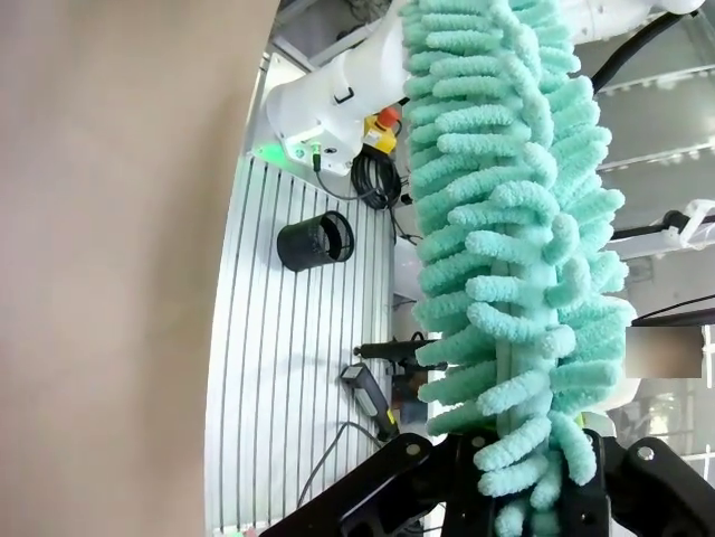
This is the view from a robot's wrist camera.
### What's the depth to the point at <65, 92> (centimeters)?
Its depth is about 22.2 cm.

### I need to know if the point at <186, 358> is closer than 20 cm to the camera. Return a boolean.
false

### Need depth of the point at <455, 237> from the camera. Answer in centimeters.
11.7 cm from the camera.

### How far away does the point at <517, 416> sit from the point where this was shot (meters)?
0.100 m, roughly.

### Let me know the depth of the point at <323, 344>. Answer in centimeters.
Its depth is about 65.2 cm.

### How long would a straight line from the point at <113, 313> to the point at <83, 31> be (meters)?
Somewhere around 0.239 m.

